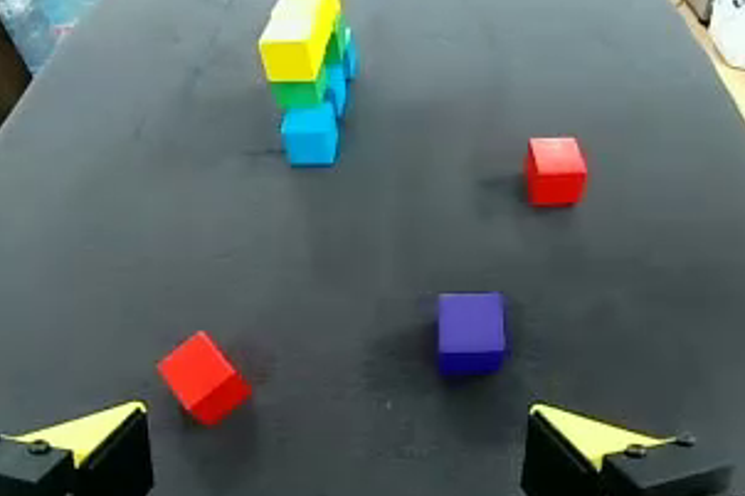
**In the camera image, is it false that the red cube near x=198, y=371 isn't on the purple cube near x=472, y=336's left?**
yes

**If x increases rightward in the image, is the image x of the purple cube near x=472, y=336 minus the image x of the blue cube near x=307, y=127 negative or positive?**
positive

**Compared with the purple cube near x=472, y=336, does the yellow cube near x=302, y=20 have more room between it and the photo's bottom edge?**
yes

